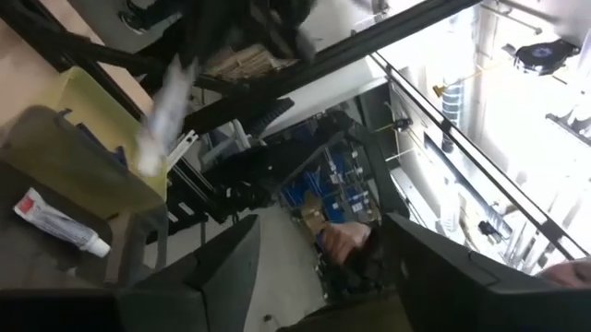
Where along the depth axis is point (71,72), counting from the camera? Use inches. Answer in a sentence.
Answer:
I'd estimate 14.6 in.
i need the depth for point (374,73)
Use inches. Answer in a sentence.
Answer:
The camera is 165.0 in from point (374,73).
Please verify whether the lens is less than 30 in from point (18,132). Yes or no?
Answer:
yes
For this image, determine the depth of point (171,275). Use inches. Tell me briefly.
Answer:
2.5 in.
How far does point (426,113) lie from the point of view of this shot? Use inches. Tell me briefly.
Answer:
Maybe 119.8 in.
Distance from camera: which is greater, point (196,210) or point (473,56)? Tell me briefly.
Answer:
Point (473,56).
